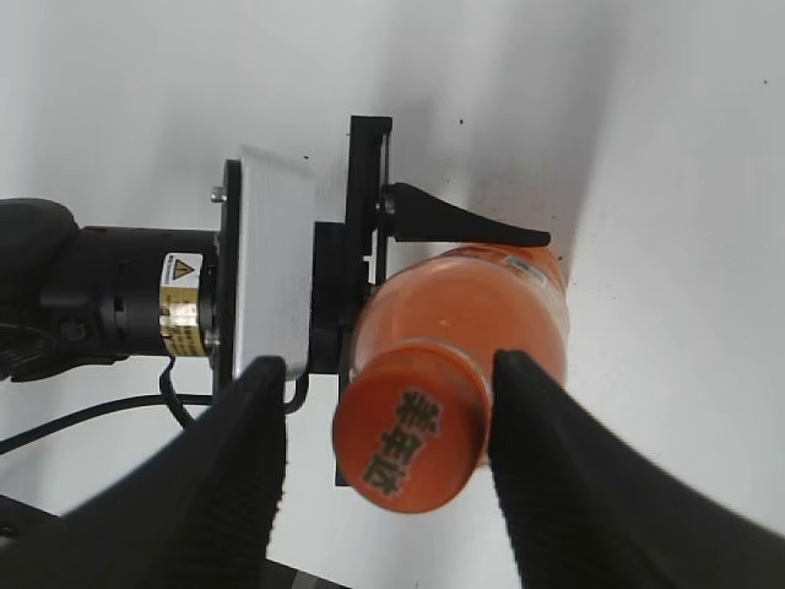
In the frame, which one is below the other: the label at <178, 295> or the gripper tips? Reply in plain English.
In the frame, the gripper tips are below the label at <178, 295>.

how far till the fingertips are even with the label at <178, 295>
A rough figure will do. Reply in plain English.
Measured along the approach axis, the fingertips are short of the label at <178, 295> by 11 cm.

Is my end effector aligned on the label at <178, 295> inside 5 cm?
Nope.

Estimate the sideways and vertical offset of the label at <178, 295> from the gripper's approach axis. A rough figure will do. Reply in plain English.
The alignment correction needed for the label at <178, 295> in gripper coordinates is 8 cm to the left and 3 cm down.

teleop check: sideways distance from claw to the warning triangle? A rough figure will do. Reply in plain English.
The lateral move that lines the hand up with the warning triangle is 8 cm to the left.

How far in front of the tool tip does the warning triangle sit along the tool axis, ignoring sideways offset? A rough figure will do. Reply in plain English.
Depth-wise, along the approach, the warning triangle lies in front of the fingers by 12 cm.

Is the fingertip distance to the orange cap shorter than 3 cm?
Yep.

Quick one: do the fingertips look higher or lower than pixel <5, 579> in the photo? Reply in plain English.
The fingertips are higher in the photo.

